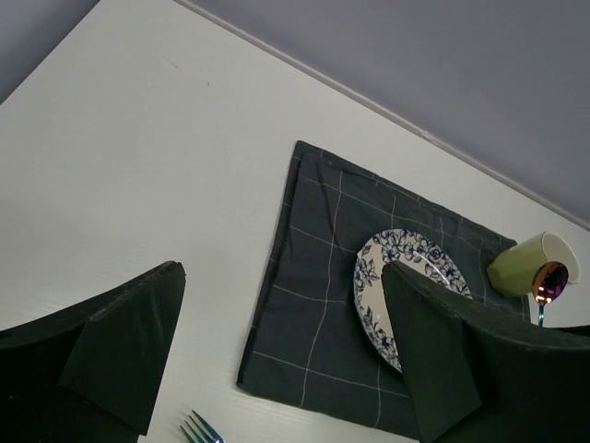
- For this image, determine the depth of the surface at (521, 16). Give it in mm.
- 525 millimetres, roughly.
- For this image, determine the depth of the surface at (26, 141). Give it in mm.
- 385 millimetres, roughly.
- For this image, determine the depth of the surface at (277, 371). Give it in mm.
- 387 millimetres, roughly.
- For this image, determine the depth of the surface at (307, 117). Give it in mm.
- 591 millimetres, roughly.
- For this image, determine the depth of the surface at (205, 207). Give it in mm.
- 442 millimetres, roughly.
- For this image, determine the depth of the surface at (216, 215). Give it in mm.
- 444 millimetres, roughly.
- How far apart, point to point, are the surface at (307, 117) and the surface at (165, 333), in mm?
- I'd say 514 millimetres.
